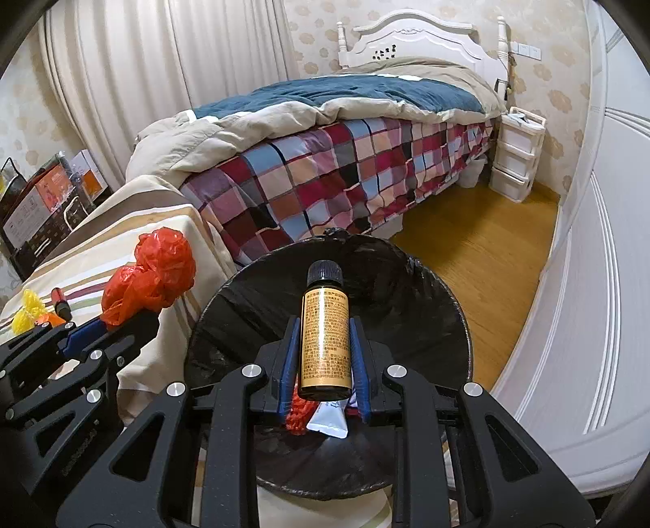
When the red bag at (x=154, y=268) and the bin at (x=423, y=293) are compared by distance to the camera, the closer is the red bag.
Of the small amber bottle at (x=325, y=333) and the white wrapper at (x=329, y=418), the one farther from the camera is the white wrapper.
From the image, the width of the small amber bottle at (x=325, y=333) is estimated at 0.9 inches.
